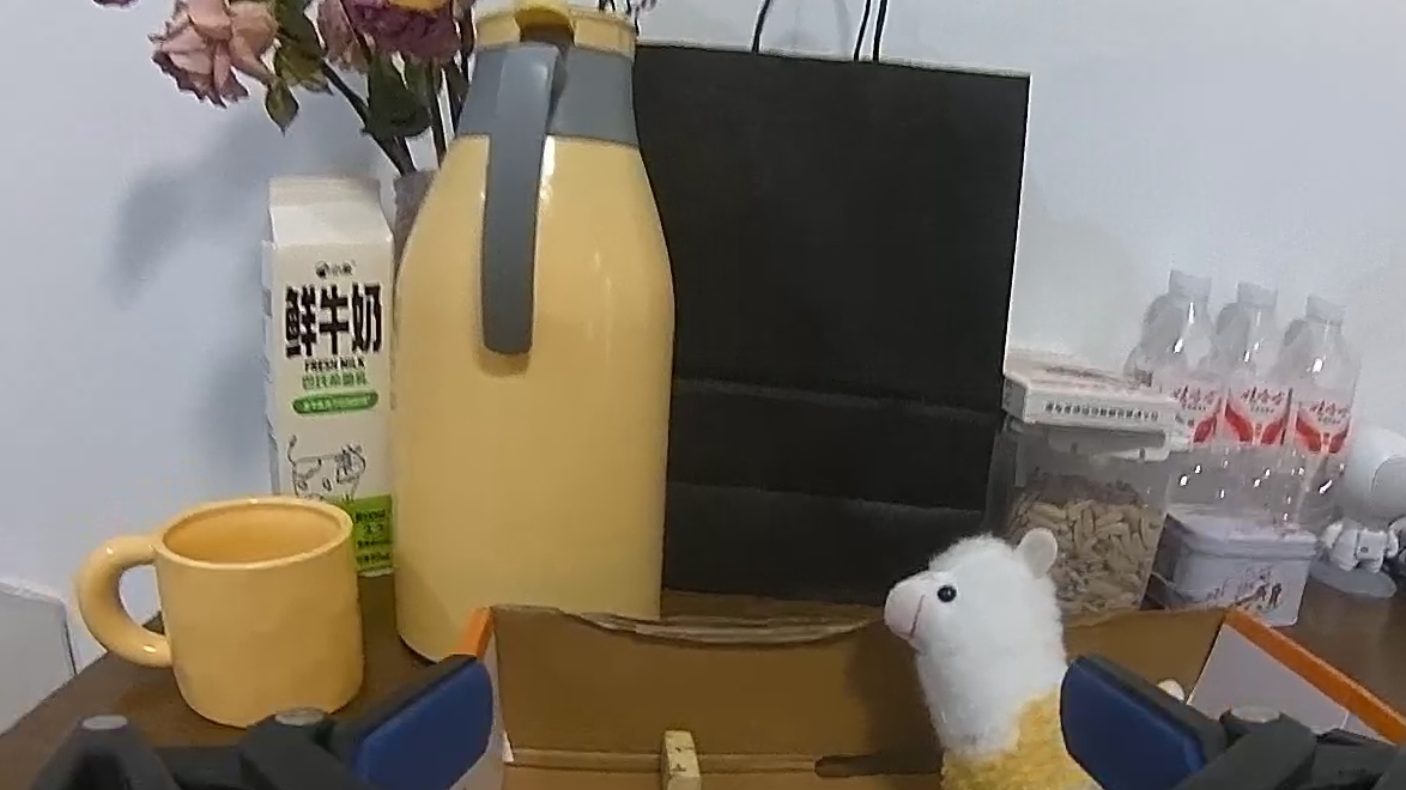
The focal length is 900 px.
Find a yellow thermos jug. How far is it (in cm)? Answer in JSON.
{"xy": [533, 277], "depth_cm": 34.0}
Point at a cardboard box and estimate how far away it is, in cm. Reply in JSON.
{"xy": [806, 719], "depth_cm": 35.0}
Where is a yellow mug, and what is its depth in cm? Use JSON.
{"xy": [260, 573], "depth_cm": 31.3}
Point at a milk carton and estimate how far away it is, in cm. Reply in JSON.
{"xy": [327, 255], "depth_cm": 44.5}
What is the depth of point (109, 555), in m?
0.320
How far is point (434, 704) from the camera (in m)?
0.117
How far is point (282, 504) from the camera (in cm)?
38.6
